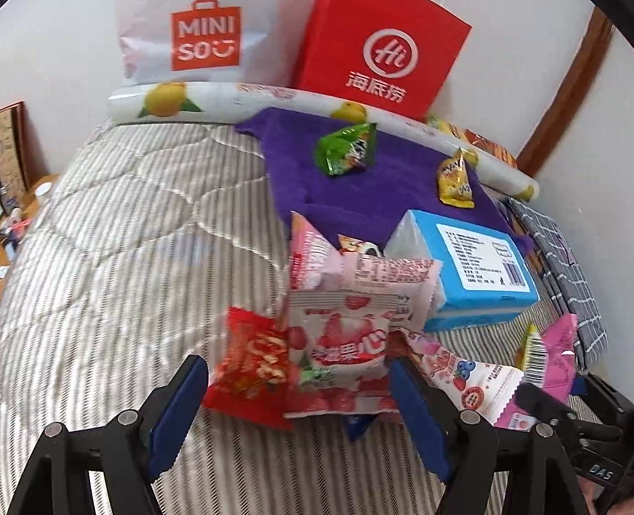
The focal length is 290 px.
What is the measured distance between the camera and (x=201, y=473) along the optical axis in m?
0.12

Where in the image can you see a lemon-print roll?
(192, 100)

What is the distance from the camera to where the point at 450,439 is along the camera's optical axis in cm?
6.1

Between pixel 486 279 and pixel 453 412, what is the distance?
17.0 cm

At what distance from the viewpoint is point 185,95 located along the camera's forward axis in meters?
0.29

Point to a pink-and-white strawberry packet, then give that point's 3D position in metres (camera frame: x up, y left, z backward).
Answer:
(345, 347), at (-0.049, -0.016, -0.150)

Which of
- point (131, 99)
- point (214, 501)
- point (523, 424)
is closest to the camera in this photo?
point (214, 501)

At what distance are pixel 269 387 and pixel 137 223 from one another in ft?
0.58

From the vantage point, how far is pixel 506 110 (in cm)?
55.1

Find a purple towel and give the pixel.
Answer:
(396, 184)

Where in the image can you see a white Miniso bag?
(201, 31)

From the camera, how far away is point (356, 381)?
141 mm

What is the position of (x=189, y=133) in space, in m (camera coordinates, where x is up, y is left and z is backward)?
(0.163, 0.160, -0.316)

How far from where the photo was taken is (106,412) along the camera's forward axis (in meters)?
0.12

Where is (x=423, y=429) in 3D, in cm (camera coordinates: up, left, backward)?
(-5.3, -3.5, -7.3)

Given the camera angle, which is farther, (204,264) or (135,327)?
(204,264)

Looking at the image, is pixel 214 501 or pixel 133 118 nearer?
pixel 214 501

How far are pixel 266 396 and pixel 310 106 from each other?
1.141ft

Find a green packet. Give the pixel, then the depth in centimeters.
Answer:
(345, 147), 30.7 centimeters

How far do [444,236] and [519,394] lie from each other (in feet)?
0.45

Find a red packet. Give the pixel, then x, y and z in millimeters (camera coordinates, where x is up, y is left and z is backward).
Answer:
(253, 370), at (-60, 34, -141)

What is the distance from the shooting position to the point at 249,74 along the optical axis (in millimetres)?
317

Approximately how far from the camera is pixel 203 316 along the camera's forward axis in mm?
179
